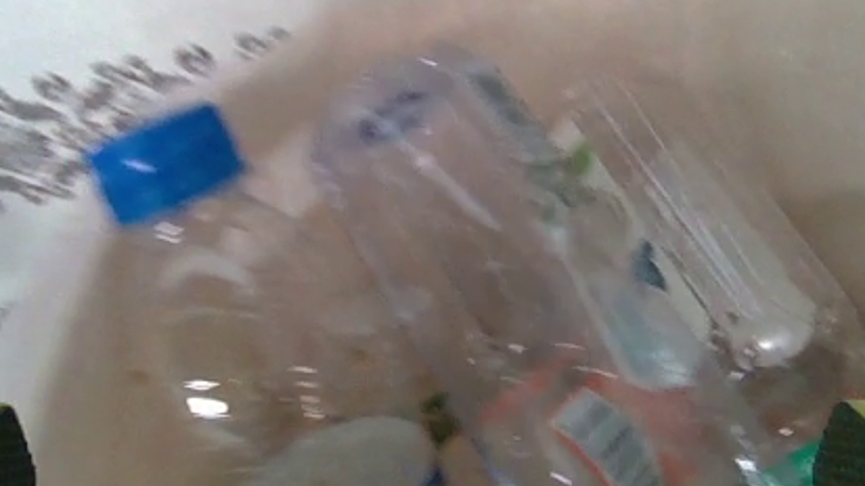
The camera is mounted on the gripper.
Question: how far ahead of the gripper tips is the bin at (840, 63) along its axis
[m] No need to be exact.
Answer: 0.16 m

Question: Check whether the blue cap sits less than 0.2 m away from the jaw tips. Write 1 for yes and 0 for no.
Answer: 1

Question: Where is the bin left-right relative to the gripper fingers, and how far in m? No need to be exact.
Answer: right by 0.13 m

